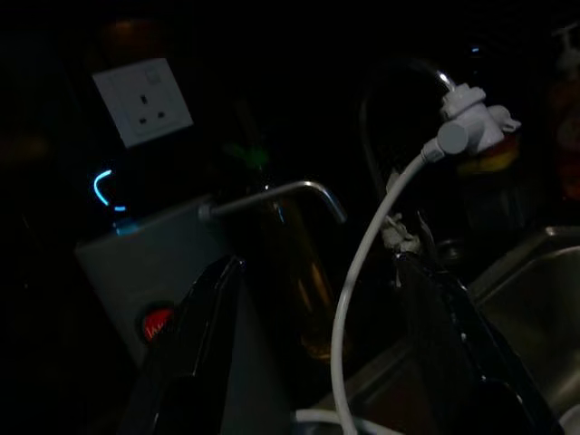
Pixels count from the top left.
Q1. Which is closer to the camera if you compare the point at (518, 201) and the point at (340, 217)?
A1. the point at (340, 217)

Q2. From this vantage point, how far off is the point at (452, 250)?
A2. 57.0 cm

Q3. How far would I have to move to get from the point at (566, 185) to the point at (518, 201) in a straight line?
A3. 8.7 cm

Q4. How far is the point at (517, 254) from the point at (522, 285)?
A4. 5.1 cm

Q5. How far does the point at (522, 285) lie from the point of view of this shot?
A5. 52.5 cm

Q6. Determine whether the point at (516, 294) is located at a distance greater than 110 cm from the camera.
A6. nope

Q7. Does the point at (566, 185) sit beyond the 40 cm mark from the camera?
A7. yep

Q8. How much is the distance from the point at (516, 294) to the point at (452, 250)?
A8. 10.3 cm

